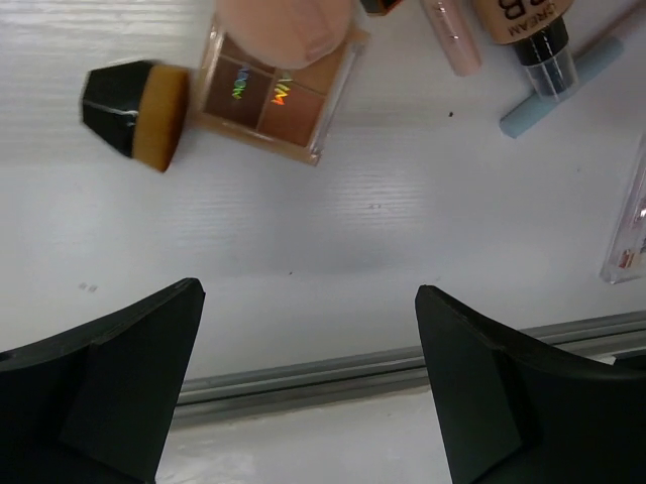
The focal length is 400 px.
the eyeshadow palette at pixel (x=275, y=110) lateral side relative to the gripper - left
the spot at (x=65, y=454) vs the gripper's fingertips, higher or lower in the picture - lower
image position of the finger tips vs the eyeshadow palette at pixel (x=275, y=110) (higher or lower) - lower
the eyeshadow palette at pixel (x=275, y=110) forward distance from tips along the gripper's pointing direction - 8.8 cm
